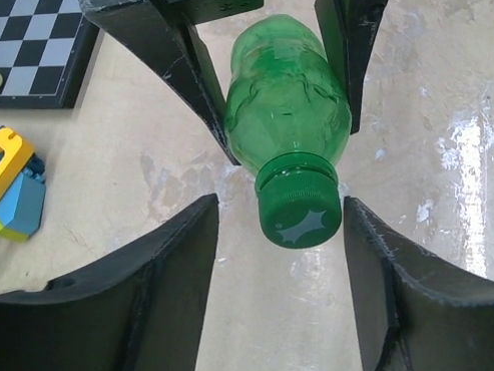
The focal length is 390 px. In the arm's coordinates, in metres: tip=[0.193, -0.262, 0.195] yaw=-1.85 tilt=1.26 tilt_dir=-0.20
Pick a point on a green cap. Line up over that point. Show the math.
Green cap: pixel (296, 186)
Spot straight below the gripper: (279, 208)
Error right in the image ≈ 0.010 m
Error up in the image ≈ 0.004 m
Image right, in the arm's axes = (cos(yaw), sin(yaw)) = (cos(-1.85), sin(-1.85)) = (-0.276, -0.961)
Image up, in the arm's axes = (-sin(yaw), cos(yaw)) = (0.961, -0.276)
Move = error right × image right + error up × image up = 0.010 × (-0.276, -0.961) + 0.004 × (0.961, -0.276) = (0.001, -0.011) m
Target = tip + move = (0.193, -0.262) + (0.001, -0.011) = (0.194, -0.273) m
Length of the move = √(0.001² + (-0.011)²) = 0.011 m
Lined up to begin with (within 0.02 m)? 0.011 < 0.02, so yes
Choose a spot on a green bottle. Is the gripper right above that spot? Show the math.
Green bottle: pixel (289, 117)
Spot straight below the gripper: (279, 208)
Error right in the image ≈ 0.004 m
Error up in the image ≈ 0.038 m
Image right, in the arm's axes = (cos(yaw), sin(yaw)) = (cos(-1.85), sin(-1.85)) = (-0.276, -0.961)
Image up, in the arm's axes = (-sin(yaw), cos(yaw)) = (0.961, -0.276)
Move = error right × image right + error up × image up = 0.004 × (-0.276, -0.961) + 0.038 × (0.961, -0.276) = (0.035, -0.014) m
Target = tip + move = (0.193, -0.262) + (0.035, -0.014) = (0.228, -0.276) m
Length of the move = √(0.035² + (-0.014)²) = 0.038 m
Lined up (within 0.02 m)? 0.038 ≥ 0.02, so no
